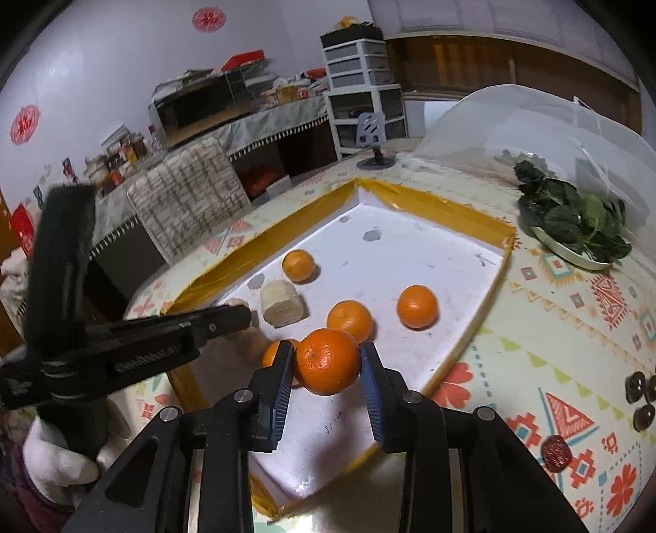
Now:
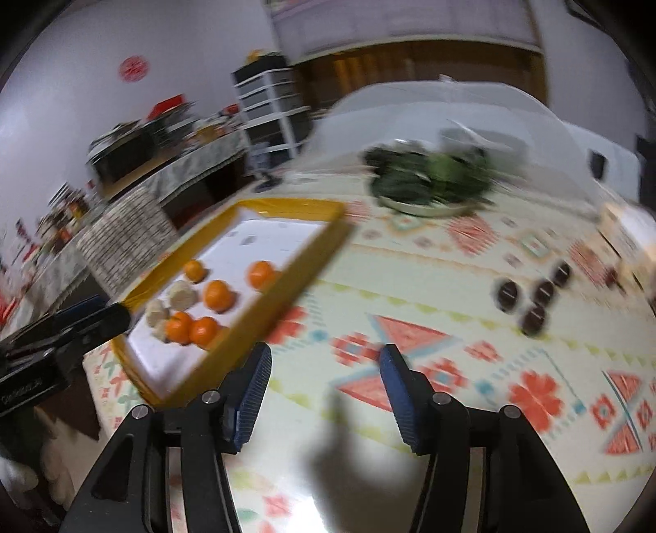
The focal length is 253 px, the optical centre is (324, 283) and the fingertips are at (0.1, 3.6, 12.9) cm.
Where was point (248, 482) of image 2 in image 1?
out of view
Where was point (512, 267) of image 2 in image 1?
[636, 350]
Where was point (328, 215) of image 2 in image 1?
[493, 237]
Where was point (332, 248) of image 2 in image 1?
[499, 285]
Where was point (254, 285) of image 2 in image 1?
[410, 322]
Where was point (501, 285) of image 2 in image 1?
[632, 373]
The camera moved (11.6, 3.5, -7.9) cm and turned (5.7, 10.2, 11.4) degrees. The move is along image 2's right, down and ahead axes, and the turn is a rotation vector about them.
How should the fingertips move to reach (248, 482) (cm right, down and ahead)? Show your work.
Match in image 1: out of view, so can't triangulate
Depth by eye ≈ 13.7 cm
Right of the camera ≈ -5.6 cm
Down from the camera ≈ 14.7 cm
Offset = (right, down, depth) − fingertips = (-5.6, 14.7, 13.7) − (0.1, 3.6, 12.9) = (-5.7, 11.1, 0.8) cm
Between the fingers? no
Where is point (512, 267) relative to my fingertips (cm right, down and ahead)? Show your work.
Match in image 1: (636, 350)
Lens distortion: too large to triangulate
Depth by eye ≈ 22.3 cm
Right of the camera ≈ 21.0 cm
Down from the camera ≈ -1.8 cm
Offset = (right, down, depth) − fingertips = (21.0, -1.8, 22.3) − (0.1, 3.6, 12.9) = (20.9, -5.4, 9.4) cm
Between the fingers? no
